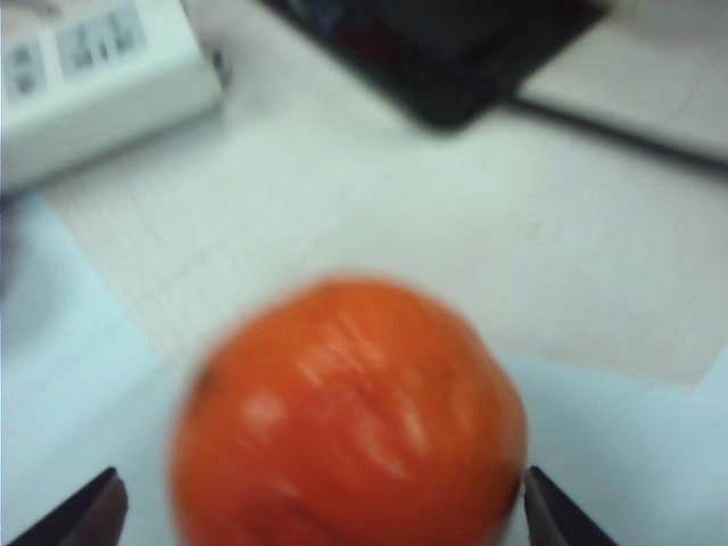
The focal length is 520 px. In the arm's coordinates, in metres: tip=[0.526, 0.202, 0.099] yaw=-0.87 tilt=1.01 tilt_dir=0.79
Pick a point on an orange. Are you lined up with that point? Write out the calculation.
Orange: at (355, 420)
Spot straight below the gripper: (322, 472)
Error right in the picture ~ 0.008 m
Error up in the picture ~ 0.008 m
Picture right, in the arm's axes = (cos(yaw), sin(yaw)) = (cos(-0.87), sin(-0.87)) = (0.645, -0.764)
Picture up, in the arm's axes = (-sin(yaw), cos(yaw)) = (0.764, 0.645)
Move = error right * picture right + error up * picture up = 0.008 * (0.645, -0.764) + 0.008 * (0.764, 0.645) = (0.011, -0.001) m
New position = tip + move = (0.526, 0.202) + (0.011, -0.001) = (0.537, 0.201) m
Distance to move = sqrt(0.011**2 + (-0.001)**2) = 0.011 m
Lined up (within 0.02 m)? 0.011 < 0.02, so yes
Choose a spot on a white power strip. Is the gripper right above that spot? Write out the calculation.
White power strip: at (105, 74)
Spot straight below the gripper: (322, 472)
Error right in the picture ~ -0.099 m
Error up in the picture ~ 0.143 m
Picture right, in the arm's axes = (cos(yaw), sin(yaw)) = (cos(-0.87), sin(-0.87)) = (0.645, -0.764)
Picture up, in the arm's axes = (-sin(yaw), cos(yaw)) = (0.764, 0.645)
Move = error right * picture right + error up * picture up = -0.099 * (0.645, -0.764) + 0.143 * (0.764, 0.645) = (0.045, 0.168) m
New position = tip + move = (0.526, 0.202) + (0.045, 0.168) = (0.571, 0.370) m
Distance to move = sqrt(0.045**2 + 0.168**2) = 0.174 m
Lined up (within 0.02 m)? 0.174 >= 0.02, so no
